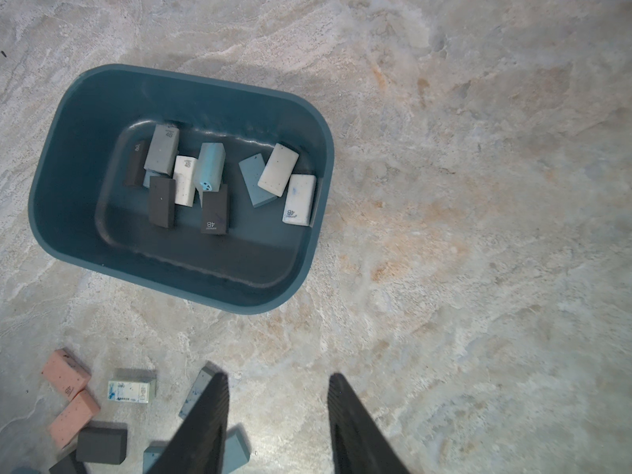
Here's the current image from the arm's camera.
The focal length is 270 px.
straight-line distance pixel <74, 191> to the storage box located at <66, 184> (mm) ... 11
the storage box located at <66, 184> depth from viewpoint (mm) ... 218
camera range to pixel <357, 388> (mm) ... 245
